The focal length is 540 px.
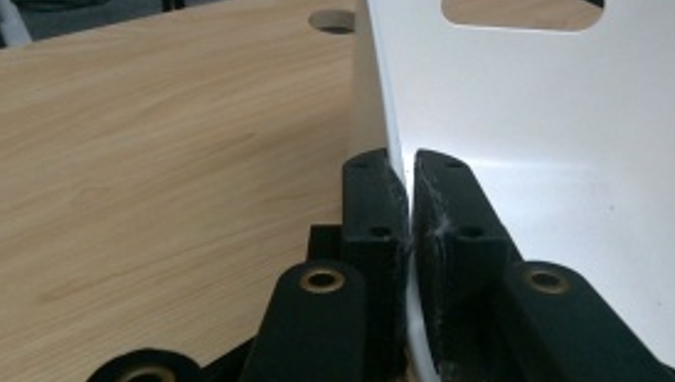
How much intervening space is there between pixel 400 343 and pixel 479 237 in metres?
0.02

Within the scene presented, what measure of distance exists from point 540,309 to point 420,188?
0.117 ft

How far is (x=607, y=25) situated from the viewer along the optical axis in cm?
27.2

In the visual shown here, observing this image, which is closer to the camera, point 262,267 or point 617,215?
point 262,267

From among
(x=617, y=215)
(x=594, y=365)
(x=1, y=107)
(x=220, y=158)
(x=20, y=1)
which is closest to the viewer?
(x=594, y=365)

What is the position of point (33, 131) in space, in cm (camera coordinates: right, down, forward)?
(-18.8, -3.7, 33.2)

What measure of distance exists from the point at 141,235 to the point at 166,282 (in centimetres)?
3.5

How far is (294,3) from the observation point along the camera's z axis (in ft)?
1.59

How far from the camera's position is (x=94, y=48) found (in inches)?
16.13

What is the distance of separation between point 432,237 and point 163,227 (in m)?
0.23

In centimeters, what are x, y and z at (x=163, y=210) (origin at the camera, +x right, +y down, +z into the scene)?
(-9.3, 1.0, 28.8)

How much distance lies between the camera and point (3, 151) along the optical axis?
318 millimetres

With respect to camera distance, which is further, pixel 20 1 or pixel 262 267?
pixel 20 1

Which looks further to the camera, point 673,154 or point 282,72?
point 282,72

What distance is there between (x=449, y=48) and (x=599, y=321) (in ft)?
0.77

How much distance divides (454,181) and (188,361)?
0.05 metres

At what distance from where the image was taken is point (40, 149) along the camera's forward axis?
12.62 inches

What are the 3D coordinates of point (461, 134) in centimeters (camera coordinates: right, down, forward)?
(7.1, -3.2, 30.4)

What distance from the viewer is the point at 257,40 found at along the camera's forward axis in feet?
1.41

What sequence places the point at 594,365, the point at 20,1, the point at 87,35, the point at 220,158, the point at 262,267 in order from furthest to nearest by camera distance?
the point at 20,1 > the point at 87,35 > the point at 220,158 > the point at 262,267 > the point at 594,365

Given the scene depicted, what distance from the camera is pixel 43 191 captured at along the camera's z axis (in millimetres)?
296

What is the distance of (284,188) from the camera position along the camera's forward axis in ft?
1.00

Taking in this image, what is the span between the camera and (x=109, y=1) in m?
1.79
